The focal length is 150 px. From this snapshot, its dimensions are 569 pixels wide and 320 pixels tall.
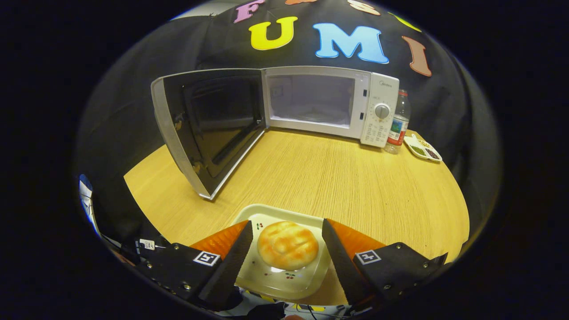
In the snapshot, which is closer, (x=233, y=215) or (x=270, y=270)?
(x=270, y=270)

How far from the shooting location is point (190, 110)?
156mm

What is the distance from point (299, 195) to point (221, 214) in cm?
14.7

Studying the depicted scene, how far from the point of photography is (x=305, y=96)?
1.251ft

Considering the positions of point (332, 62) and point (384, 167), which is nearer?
point (384, 167)

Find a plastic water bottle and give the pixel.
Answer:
(398, 122)

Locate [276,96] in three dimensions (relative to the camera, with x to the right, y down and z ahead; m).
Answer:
(-0.037, -0.244, 0.397)

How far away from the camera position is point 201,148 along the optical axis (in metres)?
0.199

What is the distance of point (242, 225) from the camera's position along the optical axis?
5.16 inches

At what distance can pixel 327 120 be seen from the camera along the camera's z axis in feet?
1.372

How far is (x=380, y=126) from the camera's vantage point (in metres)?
0.318

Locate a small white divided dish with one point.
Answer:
(422, 148)

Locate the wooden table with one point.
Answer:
[338,178]

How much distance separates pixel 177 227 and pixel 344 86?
53.8cm

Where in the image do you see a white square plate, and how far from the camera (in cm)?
(284, 212), 20.8 cm

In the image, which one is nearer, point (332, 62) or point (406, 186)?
point (406, 186)

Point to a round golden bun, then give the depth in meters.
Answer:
(288, 245), 0.137 meters

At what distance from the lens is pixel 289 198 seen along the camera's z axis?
252mm

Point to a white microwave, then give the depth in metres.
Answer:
(375,111), 0.294 metres

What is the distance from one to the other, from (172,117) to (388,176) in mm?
415

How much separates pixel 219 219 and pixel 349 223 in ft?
0.708

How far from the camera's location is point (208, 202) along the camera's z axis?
9.60 inches

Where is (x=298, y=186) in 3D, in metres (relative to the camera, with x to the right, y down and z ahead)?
(0.019, 0.045, 0.274)
